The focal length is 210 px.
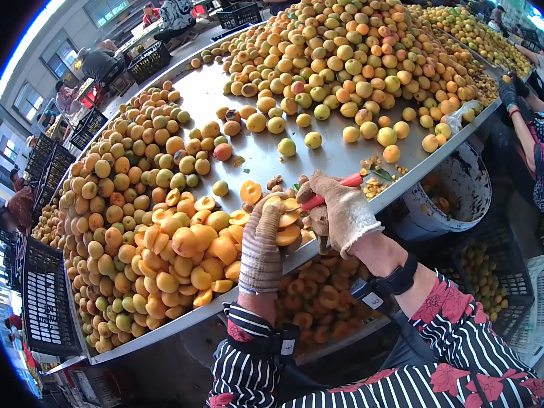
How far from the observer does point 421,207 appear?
449mm

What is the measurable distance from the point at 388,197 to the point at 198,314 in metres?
0.43

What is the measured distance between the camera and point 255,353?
24.5 cm

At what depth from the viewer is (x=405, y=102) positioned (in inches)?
18.95

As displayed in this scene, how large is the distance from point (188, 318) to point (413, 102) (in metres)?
0.81

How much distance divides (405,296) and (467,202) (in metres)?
0.60

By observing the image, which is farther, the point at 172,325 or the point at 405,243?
the point at 405,243

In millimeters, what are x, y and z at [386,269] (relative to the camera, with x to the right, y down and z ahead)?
(151, 87, 238)

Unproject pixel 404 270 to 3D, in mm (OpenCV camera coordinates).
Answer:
(173, 88, 224)

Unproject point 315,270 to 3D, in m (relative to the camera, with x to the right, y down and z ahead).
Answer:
(0.110, 0.174, 0.516)

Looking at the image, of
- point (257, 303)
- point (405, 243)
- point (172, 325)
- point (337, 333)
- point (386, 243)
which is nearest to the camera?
point (386, 243)

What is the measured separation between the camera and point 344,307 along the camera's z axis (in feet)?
1.54

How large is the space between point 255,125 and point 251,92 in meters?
0.16

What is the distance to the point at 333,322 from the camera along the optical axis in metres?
0.47

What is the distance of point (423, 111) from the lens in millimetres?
431

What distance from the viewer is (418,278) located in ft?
0.71

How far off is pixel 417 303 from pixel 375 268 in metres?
0.09

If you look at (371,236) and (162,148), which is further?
(162,148)

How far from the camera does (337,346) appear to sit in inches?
17.33

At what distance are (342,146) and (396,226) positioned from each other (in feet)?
1.36

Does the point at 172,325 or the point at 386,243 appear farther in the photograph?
the point at 172,325

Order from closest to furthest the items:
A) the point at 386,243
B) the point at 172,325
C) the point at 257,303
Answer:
the point at 386,243
the point at 257,303
the point at 172,325

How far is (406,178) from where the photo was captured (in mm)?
352
